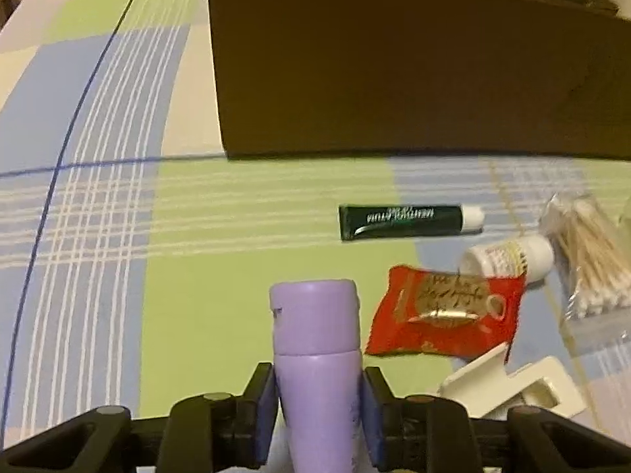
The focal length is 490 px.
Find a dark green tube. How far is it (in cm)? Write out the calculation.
Position in the image: (410, 222)
Opposite edges: (339, 223), (484, 222)
Size in the image = √((484 - 339)² + (223 - 222)²) = 145 px
Real size ≈ 8.1 cm
Distance from the camera = focal length · real size / size in the image = 490 · 8.1 / 145 = 27.4 cm
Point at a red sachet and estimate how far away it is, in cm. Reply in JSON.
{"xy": [446, 310], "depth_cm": 20.9}
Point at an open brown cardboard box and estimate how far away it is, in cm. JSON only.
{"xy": [430, 69], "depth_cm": 24.8}
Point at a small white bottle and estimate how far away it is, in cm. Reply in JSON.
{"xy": [512, 257], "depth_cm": 23.0}
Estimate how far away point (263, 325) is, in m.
0.234
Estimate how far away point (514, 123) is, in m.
0.286
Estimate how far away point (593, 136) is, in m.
0.301
